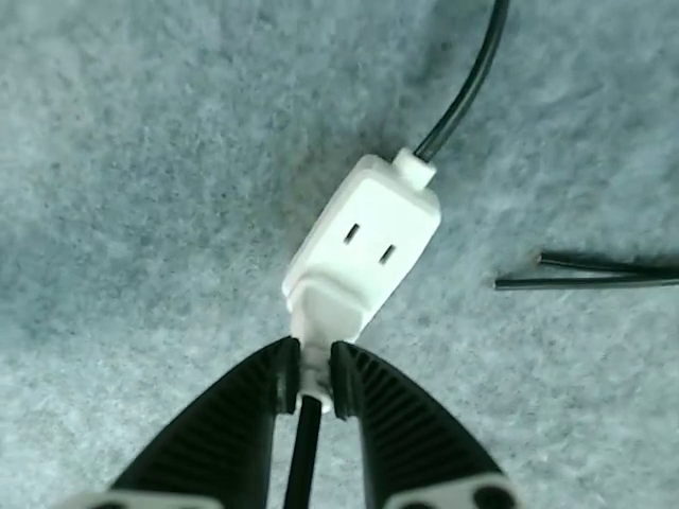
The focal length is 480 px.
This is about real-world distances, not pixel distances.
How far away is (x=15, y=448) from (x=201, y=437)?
16.6cm

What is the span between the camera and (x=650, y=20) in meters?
0.12

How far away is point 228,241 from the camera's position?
0.515 ft

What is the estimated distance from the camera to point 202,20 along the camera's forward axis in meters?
0.13

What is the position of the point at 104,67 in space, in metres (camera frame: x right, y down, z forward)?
(-0.070, -0.053, 0.136)

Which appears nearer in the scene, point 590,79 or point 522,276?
point 590,79

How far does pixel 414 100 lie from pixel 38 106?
110 millimetres

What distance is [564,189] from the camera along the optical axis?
0.475ft

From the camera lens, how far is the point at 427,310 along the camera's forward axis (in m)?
0.16

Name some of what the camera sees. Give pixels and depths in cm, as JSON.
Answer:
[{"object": "white outlet socket", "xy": [366, 234], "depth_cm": 12.6}, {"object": "white plug", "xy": [327, 312], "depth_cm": 12.9}]

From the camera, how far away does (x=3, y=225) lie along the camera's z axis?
157 mm

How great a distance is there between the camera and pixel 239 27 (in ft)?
0.43

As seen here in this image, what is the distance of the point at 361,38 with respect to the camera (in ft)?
0.43

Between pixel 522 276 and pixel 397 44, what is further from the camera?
pixel 522 276

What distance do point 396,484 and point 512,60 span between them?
110 millimetres

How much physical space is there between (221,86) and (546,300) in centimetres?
12.3

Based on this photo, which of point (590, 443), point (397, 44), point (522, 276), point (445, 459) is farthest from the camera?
point (590, 443)

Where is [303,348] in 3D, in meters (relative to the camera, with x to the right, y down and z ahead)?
(-0.012, 0.024, 0.124)
